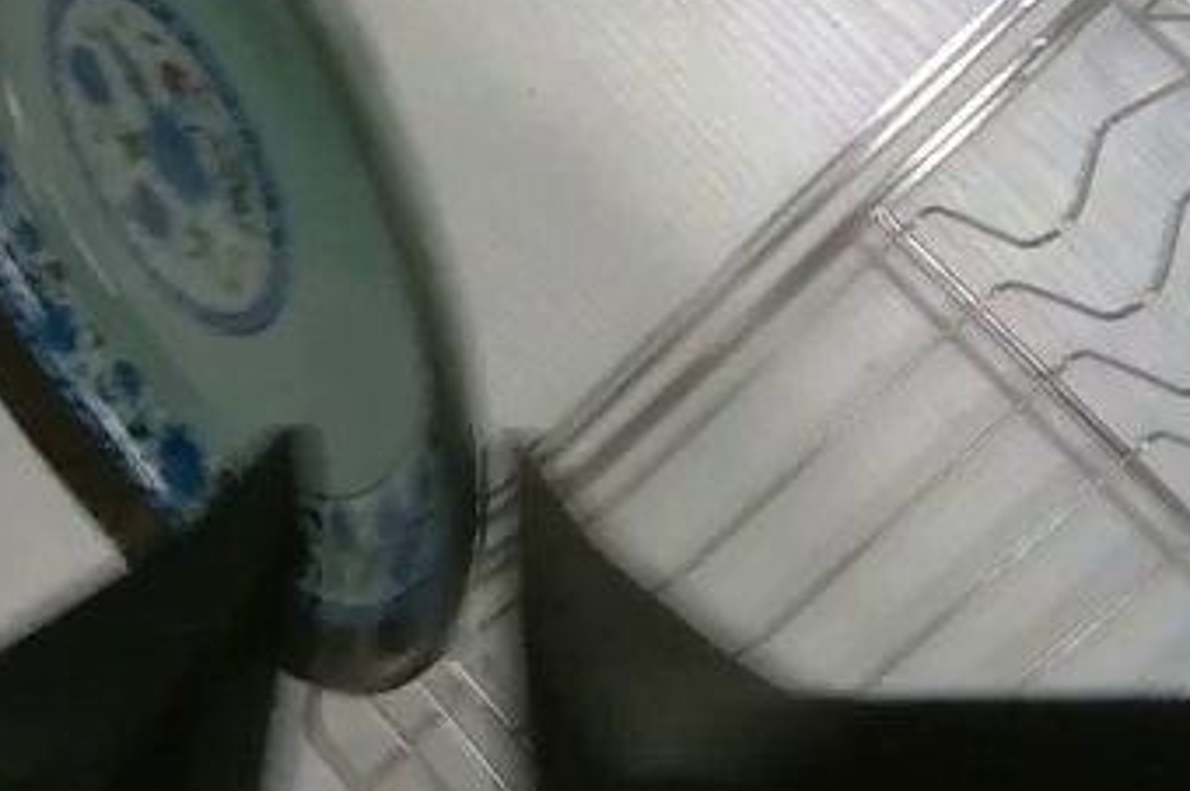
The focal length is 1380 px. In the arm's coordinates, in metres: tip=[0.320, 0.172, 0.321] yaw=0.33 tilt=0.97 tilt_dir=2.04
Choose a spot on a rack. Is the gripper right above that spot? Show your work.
Rack: pixel (1149, 369)
Spot straight below the gripper: (446, 450)
Error right in the picture ≈ 0.157 m
Error up in the picture ≈ 0.017 m
Picture right, in the arm's axes = (cos(yaw), sin(yaw)) = (cos(0.33), sin(0.33)) = (0.946, 0.324)
Picture up, in the arm's axes = (-sin(yaw), cos(yaw)) = (-0.324, 0.946)
Move = error right × picture right + error up × picture up = 0.157 × (0.946, 0.324) + 0.017 × (-0.324, 0.946) = (0.143, 0.067) m
Goal = tip + move = (0.320, 0.172) + (0.143, 0.067) = (0.463, 0.239) m
Length of the move = √(0.143² + 0.067²) = 0.158 m
Lined up (within 0.02 m)? 0.158 ≥ 0.02, so no
